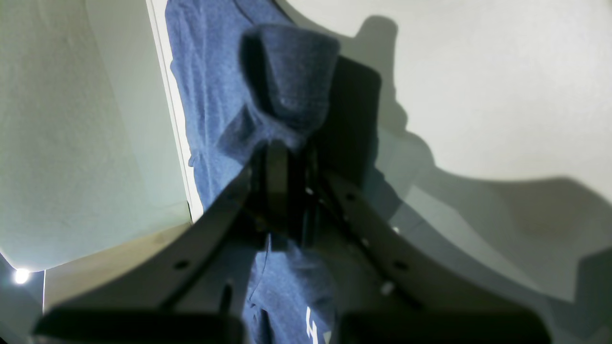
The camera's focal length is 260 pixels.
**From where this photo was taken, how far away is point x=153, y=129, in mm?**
About 580 mm.

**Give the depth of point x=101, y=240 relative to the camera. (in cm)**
Around 71.0 cm.

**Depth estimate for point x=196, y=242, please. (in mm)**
Somewhere near 66 mm.

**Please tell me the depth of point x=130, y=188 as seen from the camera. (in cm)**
It's roughly 64.8 cm from the lens.

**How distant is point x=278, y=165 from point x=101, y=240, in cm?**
Just about 84.3 cm.

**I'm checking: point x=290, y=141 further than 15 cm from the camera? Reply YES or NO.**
NO

